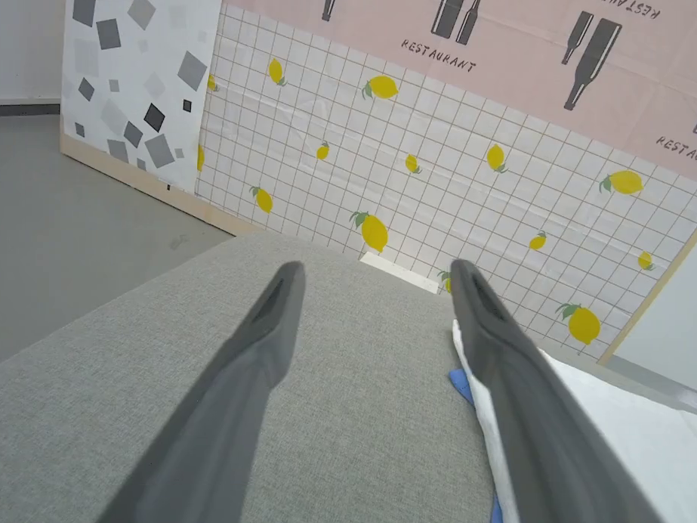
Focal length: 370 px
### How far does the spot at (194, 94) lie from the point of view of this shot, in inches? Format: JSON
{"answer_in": 40.2}

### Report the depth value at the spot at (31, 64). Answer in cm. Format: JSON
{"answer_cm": 139.6}

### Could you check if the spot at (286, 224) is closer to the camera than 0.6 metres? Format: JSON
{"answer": false}

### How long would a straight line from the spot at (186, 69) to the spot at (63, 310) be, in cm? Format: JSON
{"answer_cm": 68.2}

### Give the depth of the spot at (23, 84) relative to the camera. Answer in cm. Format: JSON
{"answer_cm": 140.7}

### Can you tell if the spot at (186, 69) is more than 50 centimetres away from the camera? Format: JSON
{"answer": true}

